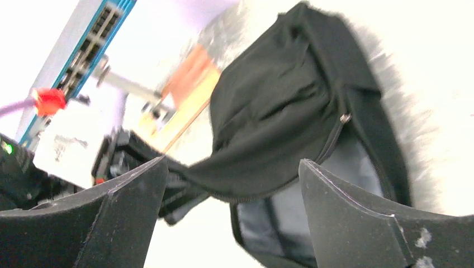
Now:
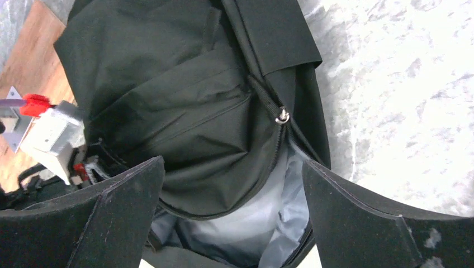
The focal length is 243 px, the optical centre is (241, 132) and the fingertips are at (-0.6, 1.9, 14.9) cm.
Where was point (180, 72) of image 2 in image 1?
[279, 82]
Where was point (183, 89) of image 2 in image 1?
[279, 93]
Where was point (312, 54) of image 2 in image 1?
[372, 84]
